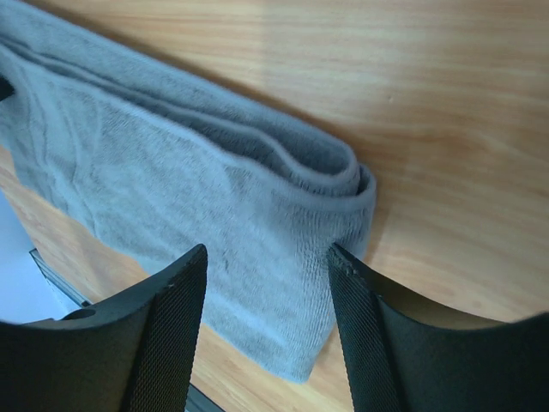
Depth estimate for the point at (468, 144), please.
Options: 111 millimeters | 212 millimeters
111 millimeters
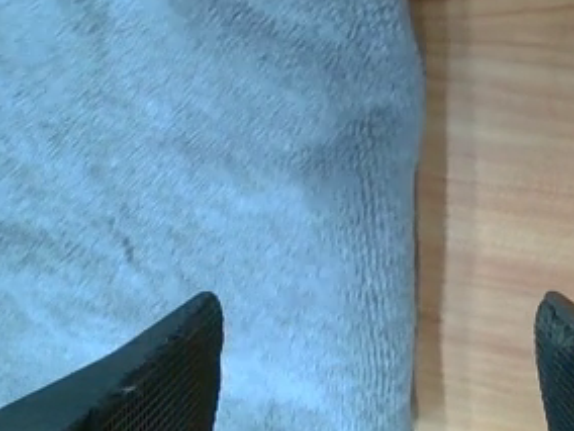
Depth estimate for the point at (15, 215), please.
Options: 681 millimeters | 387 millimeters | 219 millimeters | 125 millimeters
219 millimeters
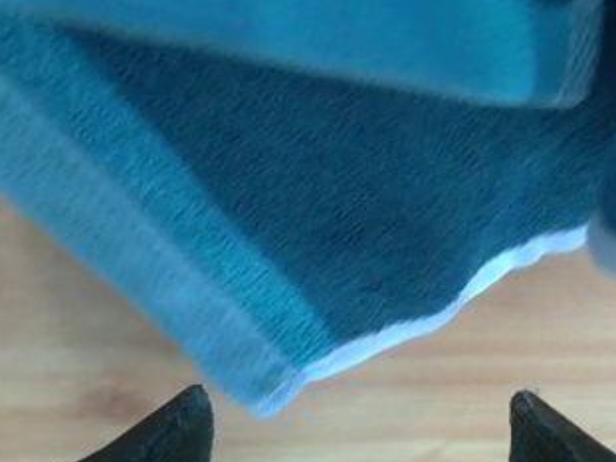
Depth estimate for the point at (98, 274), please.
Options: 258 millimeters | 473 millimeters | 141 millimeters | 77 millimeters
141 millimeters
